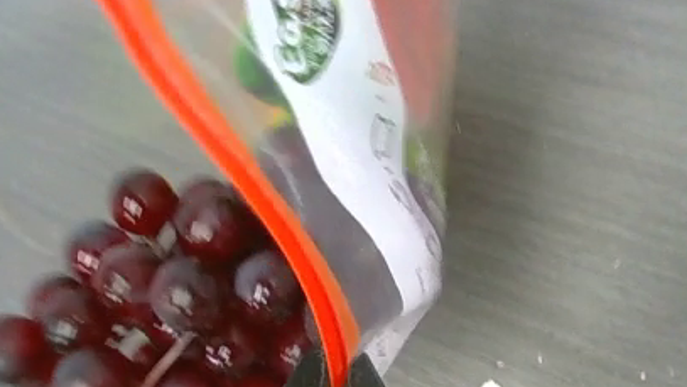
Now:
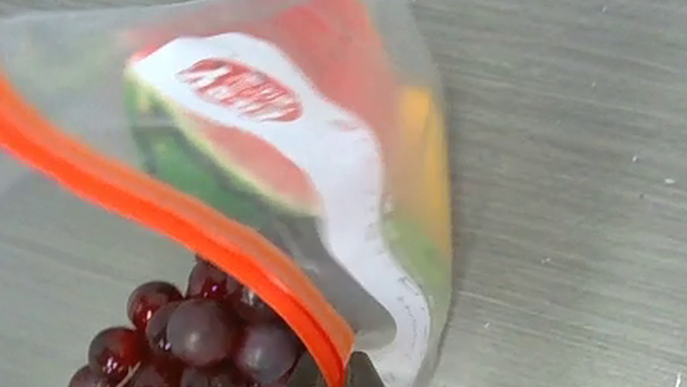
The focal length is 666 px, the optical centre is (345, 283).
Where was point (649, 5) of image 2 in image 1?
out of view
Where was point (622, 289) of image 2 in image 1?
out of view
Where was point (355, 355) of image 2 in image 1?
on the gripper
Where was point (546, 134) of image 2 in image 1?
out of view
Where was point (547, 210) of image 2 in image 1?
out of view
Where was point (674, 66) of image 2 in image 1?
out of view
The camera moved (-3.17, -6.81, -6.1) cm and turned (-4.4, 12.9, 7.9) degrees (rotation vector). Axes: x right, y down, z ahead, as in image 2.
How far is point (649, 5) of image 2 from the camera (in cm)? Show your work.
Match in image 1: out of view, so can't triangulate
Depth ≈ 35.3 cm
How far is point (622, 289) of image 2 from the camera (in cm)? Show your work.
Match in image 1: out of view, so can't triangulate
Depth ≈ 36.1 cm
